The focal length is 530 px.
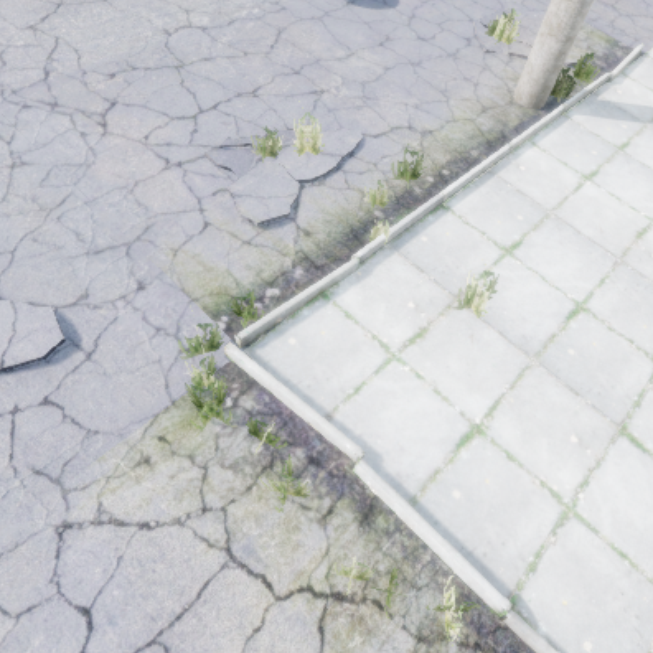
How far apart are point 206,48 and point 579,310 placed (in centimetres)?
616

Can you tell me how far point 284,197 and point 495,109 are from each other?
3.66m

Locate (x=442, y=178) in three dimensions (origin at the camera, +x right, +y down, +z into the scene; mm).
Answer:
(1489, -1872, 6451)

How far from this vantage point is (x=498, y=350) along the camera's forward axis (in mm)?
5149

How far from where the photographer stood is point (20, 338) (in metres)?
4.81

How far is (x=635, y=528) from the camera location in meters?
4.29

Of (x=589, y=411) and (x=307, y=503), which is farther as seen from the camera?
(x=589, y=411)

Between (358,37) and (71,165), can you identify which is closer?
(71,165)

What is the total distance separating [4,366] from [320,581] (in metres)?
3.09

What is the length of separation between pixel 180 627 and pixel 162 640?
13cm

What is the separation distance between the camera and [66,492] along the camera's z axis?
13.9 ft

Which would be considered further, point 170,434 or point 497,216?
point 497,216

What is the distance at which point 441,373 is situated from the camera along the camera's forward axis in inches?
196

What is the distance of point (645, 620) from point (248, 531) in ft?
10.3

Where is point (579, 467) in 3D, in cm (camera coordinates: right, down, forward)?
(227, 125, 455)

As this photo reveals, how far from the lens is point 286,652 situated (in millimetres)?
3755

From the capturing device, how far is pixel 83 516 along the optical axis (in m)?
4.16

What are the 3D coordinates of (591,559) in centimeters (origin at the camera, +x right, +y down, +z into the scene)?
(215, 188, 415)

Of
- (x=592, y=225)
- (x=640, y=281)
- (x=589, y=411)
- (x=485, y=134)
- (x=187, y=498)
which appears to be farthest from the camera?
(x=485, y=134)

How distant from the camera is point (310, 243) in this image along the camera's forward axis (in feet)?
18.8

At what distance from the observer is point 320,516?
4230mm

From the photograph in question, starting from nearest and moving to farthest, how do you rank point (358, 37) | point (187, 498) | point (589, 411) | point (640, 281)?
point (187, 498) → point (589, 411) → point (640, 281) → point (358, 37)

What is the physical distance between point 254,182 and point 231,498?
351cm
